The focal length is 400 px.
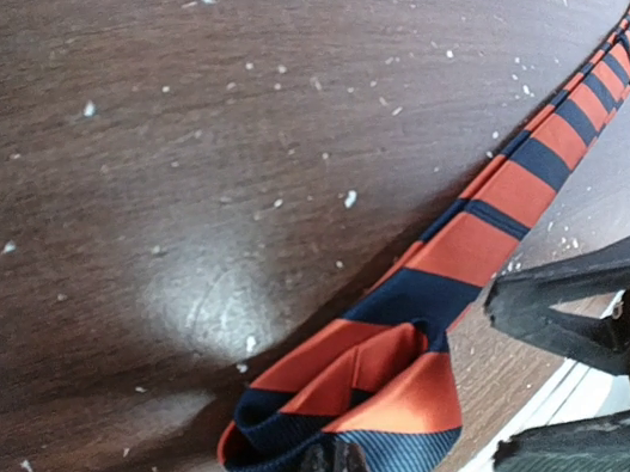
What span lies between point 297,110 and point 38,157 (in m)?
0.066

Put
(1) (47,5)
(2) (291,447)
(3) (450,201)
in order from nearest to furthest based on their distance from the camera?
(1) (47,5), (2) (291,447), (3) (450,201)

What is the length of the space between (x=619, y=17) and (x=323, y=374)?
0.416 m

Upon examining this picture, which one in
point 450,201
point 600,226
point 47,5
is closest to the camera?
point 47,5

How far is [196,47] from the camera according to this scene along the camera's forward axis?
0.088 m

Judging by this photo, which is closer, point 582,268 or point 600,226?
point 582,268

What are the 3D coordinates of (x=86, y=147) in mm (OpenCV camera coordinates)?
(-50, -20, 77)

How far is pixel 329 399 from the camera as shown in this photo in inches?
3.91

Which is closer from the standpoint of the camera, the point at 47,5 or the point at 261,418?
the point at 47,5

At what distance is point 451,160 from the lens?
0.463 ft

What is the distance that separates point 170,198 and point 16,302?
4.4 cm

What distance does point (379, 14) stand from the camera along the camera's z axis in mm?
116

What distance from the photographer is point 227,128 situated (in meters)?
0.095

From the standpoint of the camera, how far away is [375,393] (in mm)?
100

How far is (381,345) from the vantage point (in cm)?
11.1

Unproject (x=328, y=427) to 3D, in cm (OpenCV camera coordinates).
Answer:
(0.3, 4.7, 9.2)

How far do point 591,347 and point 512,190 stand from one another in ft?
0.233

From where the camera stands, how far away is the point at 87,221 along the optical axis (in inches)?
3.12

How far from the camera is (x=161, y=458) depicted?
9.3 cm

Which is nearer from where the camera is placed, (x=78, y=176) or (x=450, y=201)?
(x=78, y=176)

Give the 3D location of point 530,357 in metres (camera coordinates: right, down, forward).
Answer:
(0.125, 0.070, 0.204)

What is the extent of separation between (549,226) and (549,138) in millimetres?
51
